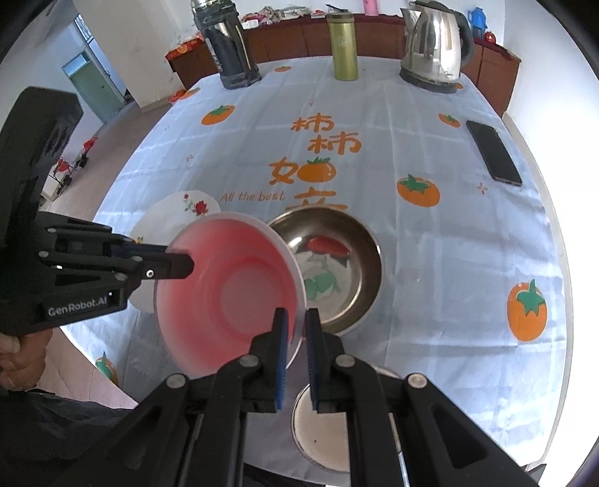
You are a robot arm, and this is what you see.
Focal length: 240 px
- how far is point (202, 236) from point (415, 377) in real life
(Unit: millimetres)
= 155
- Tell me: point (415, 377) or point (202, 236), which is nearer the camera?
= point (415, 377)
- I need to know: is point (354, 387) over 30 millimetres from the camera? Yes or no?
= yes
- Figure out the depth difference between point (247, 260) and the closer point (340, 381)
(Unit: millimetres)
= 107
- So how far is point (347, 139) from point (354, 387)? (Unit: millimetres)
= 375
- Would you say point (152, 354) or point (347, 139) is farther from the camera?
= point (347, 139)
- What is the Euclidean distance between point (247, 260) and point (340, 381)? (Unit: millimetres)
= 126
